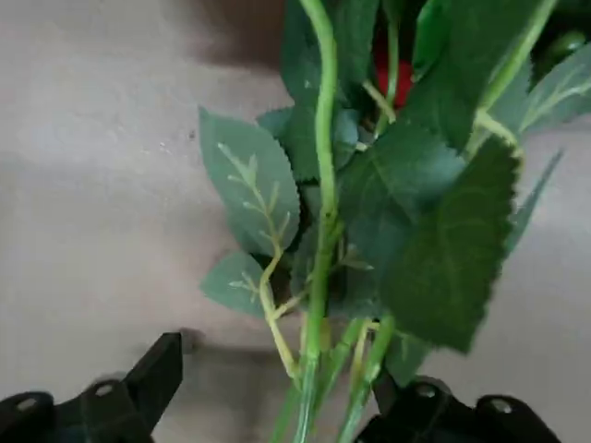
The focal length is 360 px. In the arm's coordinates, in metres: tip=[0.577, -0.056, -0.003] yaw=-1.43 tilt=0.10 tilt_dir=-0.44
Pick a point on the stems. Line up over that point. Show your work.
Stems: pixel (318, 278)
Spot straight below the gripper: (278, 342)
Gap right in the image ≈ 0.013 m
Gap up in the image ≈ 0.037 m
Image right, in the arm's axes = (cos(yaw), sin(yaw)) = (cos(-1.43), sin(-1.43)) = (0.140, -0.990)
Image up, in the arm's axes = (-sin(yaw), cos(yaw)) = (0.990, 0.140)
Move = gap right * image right + gap up * image up = 0.013 * (0.140, -0.990) + 0.037 * (0.990, 0.140) = (0.038, -0.008) m
New position = tip + move = (0.577, -0.056) + (0.038, -0.008) = (0.615, -0.064) m
Length of the move = sqrt(0.038^2 + (-0.008)^2) = 0.039 m
Lined up to begin with (within 0.02 m)? 0.039 >= 0.02, so no
